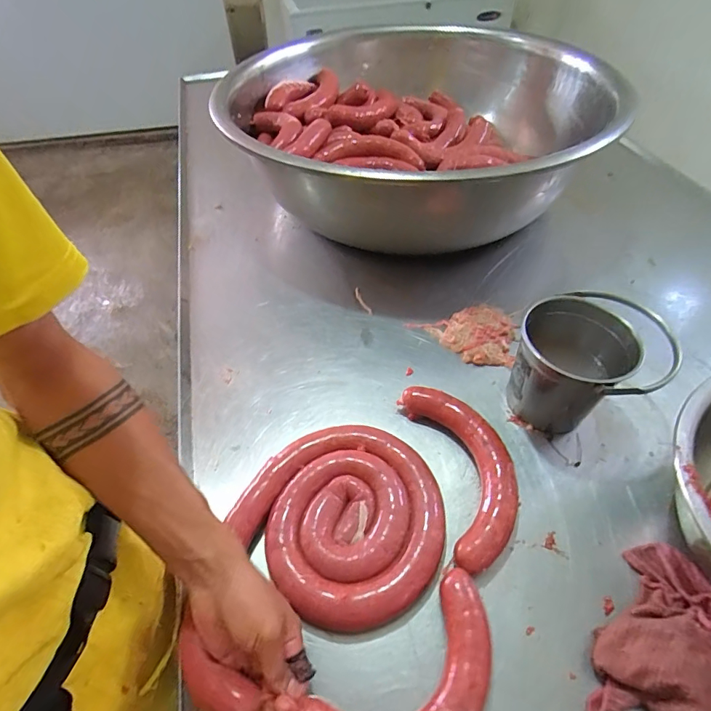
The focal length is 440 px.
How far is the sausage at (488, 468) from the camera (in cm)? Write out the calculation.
Edges: (416, 385), (482, 572)
Real span ~ 24.3 cm
Apparent span = sqrt((482 - 416)**2 + (572 - 385)**2) = 198 px
Depth = focal length * real span / apparent span = 440 * 24.3 / 198 = 54.0 cm
